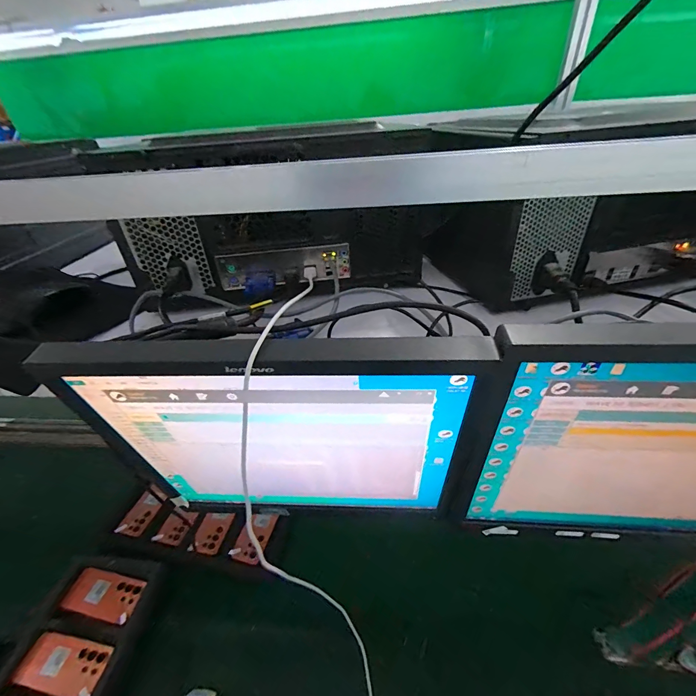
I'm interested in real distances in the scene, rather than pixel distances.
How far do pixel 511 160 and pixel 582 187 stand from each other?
0.041 metres

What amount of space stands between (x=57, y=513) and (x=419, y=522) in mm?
1205

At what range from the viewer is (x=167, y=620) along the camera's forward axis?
693 mm

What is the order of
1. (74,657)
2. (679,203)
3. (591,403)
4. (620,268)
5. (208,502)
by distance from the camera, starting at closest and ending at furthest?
(591,403), (679,203), (620,268), (208,502), (74,657)

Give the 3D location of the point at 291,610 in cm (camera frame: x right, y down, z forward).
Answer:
(-11.7, 54.0, 70.0)

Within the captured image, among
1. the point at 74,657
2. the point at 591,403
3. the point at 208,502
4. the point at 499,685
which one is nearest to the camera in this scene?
the point at 591,403

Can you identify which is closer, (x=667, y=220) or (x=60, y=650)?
(x=667, y=220)

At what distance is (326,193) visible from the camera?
20.5 cm

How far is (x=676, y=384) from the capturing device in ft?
0.842

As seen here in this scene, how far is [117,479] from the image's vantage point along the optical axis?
128.5 centimetres

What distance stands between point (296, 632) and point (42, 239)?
0.858m

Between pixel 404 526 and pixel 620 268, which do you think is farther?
pixel 404 526

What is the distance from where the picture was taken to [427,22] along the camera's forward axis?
5.123 ft

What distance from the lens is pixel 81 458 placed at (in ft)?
3.865

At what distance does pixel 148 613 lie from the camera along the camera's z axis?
0.705 meters

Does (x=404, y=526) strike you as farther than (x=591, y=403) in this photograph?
Yes

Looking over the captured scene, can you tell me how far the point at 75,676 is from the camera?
2.051 ft

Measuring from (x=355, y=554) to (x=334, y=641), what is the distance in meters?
0.167

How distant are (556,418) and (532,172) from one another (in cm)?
20.4

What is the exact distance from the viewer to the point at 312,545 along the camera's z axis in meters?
0.837

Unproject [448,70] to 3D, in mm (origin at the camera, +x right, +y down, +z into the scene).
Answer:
(489, -1351, 1658)

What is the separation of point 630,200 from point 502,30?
1.658 m

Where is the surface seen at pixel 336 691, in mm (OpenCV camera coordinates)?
(-20, 604, 598)
